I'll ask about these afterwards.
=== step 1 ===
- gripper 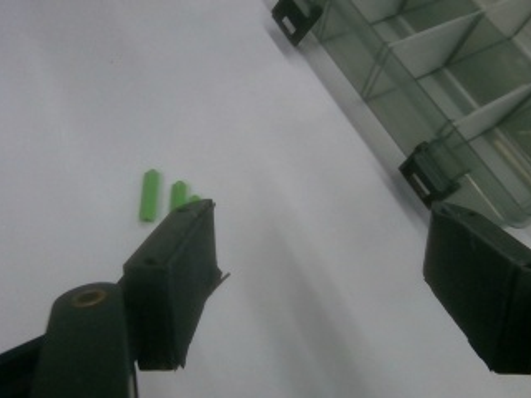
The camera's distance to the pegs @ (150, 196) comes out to 17 centimeters.
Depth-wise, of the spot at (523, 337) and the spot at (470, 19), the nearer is the spot at (523, 337).
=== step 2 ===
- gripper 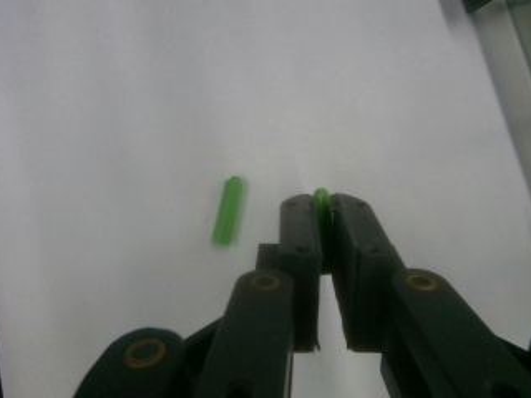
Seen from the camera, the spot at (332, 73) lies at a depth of 14 centimeters.
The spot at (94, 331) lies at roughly 14 centimeters from the camera.
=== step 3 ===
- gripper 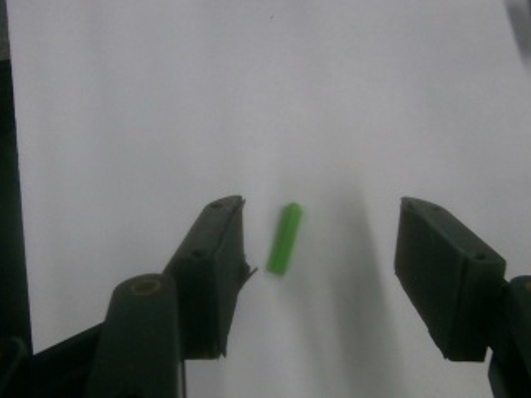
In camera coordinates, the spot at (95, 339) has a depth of 7 centimeters.
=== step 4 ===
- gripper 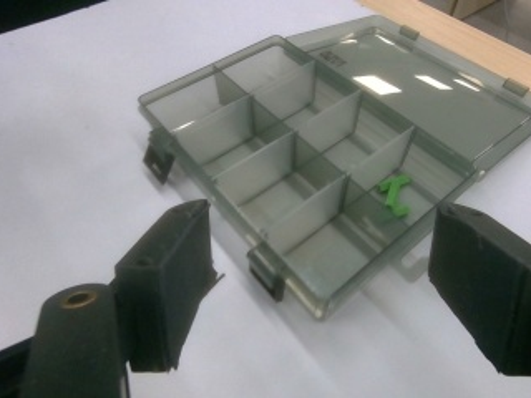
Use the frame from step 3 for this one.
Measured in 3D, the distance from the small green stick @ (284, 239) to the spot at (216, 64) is 7 centimeters.
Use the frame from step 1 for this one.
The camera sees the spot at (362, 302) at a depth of 16 centimeters.
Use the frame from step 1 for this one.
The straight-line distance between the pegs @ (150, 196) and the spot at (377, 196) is 11 centimeters.
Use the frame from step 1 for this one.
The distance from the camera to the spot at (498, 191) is 14 centimeters.
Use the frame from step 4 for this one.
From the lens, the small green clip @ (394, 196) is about 24 centimeters away.
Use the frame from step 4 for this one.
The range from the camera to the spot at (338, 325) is 20 centimeters.
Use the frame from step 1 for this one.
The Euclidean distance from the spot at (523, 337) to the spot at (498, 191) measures 9 centimeters.
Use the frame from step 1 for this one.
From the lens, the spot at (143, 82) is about 20 centimeters away.
